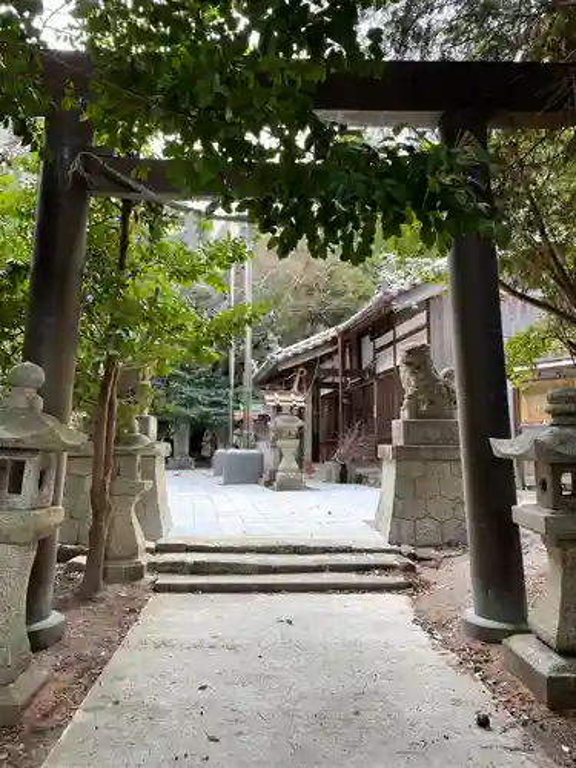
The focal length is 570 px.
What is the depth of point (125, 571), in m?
5.23
